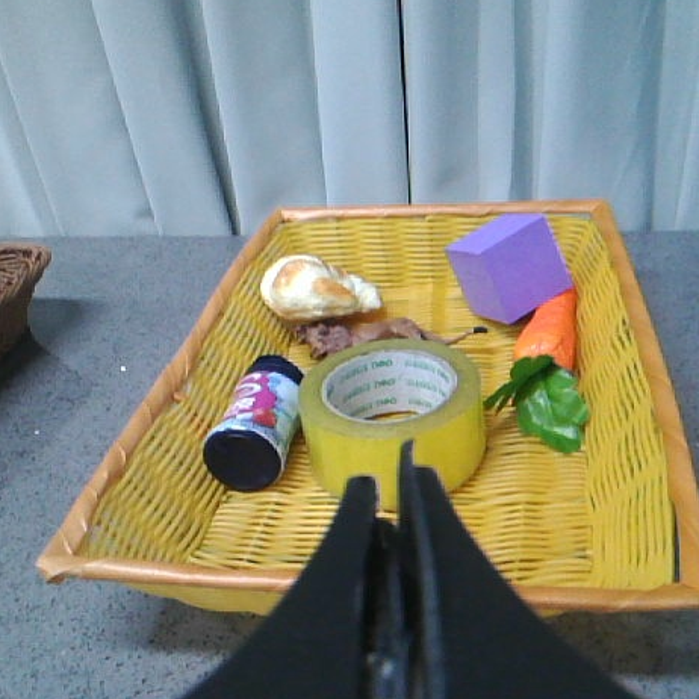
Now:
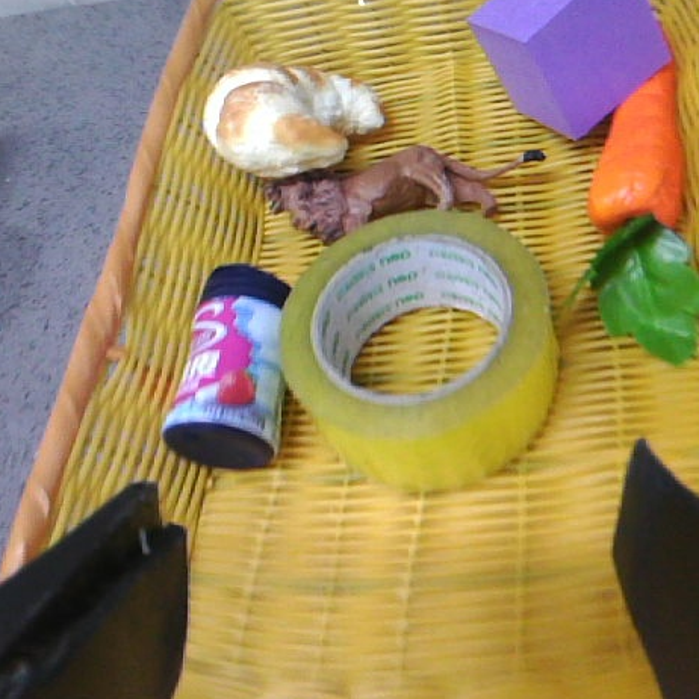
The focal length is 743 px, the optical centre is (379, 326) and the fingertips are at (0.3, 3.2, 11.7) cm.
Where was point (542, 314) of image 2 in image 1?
[476, 388]
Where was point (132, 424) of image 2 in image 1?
[181, 441]
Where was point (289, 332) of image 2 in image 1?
[306, 387]
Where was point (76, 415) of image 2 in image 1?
[150, 419]
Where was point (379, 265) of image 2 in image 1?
[370, 367]
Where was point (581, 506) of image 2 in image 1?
[496, 523]
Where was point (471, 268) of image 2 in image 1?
[432, 373]
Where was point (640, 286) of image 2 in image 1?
[545, 406]
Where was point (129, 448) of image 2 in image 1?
[177, 453]
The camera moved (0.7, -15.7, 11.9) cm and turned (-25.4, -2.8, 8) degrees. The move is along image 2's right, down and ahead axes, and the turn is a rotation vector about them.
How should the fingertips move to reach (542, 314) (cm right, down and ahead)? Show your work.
Match in image 1: (476, 388)
Lens distortion: small
Without the rotation = (476, 388) rotated by (25.4, 2.8, -8) degrees = (506, 28)
Parallax in y = 28 - 314 = -286 px
Pixels from centre = 28 - 326 = -298 px
Depth = (focal length · move down - pixels from centre · move ahead) / parallax = (743 · (-15.7) - (-298) · 11.9) / (-286) = (-11665.1 - (-3546.2)) / (-286) = -8118.9 / (-286) = 28.4 cm
Right of the camera = (x - centre x) · depth / focal length = (542 - 379) · 28.4 / 743 = 6.2 cm
Down from the camera = (y - centre y) · depth / focal length = (314 - 326) · 28.4 / 743 = -0.5 cm
From the fingertips = (right, down, depth) - fingertips = (6.2, -0.5, 28.4) - (0.3, 3.2, 11.7) = (5.9, -3.7, 16.7) cm
Is that point where the fingertips would close? no
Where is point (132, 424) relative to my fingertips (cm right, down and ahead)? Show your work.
Match in image 1: (181, 441)
Lens distortion: small
Without the rotation = (181, 441) rotated by (25.4, 2.8, -8) degrees = (210, 131)
Parallax in y = 131 - 424 = -293 px
Pixels from centre = 131 - 326 = -195 px
Depth = (focal length · move down - pixels from centre · move ahead) / parallax = (743 · (-15.7) - (-195) · 11.9) / (-293) = (-11665.1 - (-2320.5)) / (-293) = -9344.6 / (-293) = 31.9 cm
Right of the camera = (x - centre x) · depth / focal length = (132 - 379) · 31.9 / 743 = -10.6 cm
Down from the camera = (y - centre y) · depth / focal length = (424 - 326) · 31.9 / 743 = 4.2 cm
From the fingertips = (right, down, depth) - fingertips = (-10.6, 4.2, 31.9) - (0.3, 3.2, 11.7) = (-10.9, 1.0, 20.2) cm
Is that point where the fingertips would close? no
